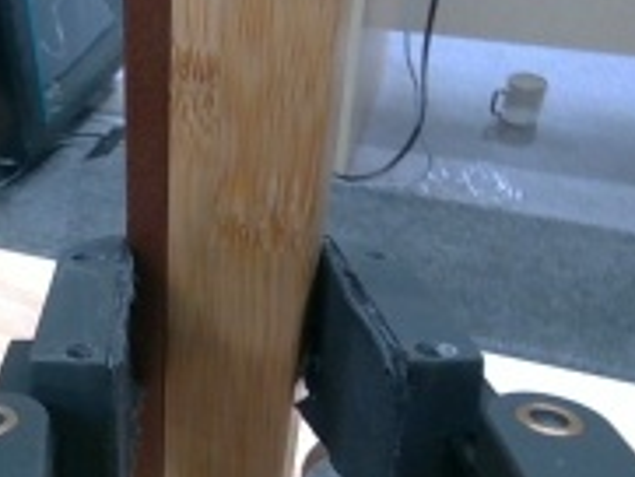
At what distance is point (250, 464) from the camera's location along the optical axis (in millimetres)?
101

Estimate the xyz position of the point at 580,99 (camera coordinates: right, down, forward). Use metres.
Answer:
(0.632, -0.342, 2.058)

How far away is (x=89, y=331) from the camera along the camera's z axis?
77mm

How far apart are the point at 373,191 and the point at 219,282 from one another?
162.3 cm

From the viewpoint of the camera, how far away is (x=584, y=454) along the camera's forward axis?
0.235ft

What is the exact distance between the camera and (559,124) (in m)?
1.95

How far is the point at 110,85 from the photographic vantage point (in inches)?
78.02

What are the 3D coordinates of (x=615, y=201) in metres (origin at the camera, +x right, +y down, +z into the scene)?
(0.595, -0.074, 1.717)

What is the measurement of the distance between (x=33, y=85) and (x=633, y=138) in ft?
4.44

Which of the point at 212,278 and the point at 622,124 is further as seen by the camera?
the point at 622,124

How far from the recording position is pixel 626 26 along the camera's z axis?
1478 mm

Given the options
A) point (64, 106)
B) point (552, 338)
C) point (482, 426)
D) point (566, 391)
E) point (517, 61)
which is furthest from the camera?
point (517, 61)

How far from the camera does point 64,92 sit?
5.724 ft

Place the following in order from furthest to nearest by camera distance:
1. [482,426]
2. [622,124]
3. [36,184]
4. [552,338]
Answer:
[622,124]
[36,184]
[552,338]
[482,426]

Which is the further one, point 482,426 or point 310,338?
point 310,338

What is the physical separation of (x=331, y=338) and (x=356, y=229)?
4.956 feet

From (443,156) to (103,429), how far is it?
178.6 centimetres

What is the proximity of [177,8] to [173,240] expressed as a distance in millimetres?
27

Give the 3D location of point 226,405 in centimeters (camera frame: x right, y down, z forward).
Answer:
(-1.2, 2.1, 9.7)

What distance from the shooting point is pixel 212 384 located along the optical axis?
0.10 metres

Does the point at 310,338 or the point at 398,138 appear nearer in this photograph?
the point at 310,338

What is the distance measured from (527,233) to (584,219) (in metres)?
0.13

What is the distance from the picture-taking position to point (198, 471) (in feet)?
0.33
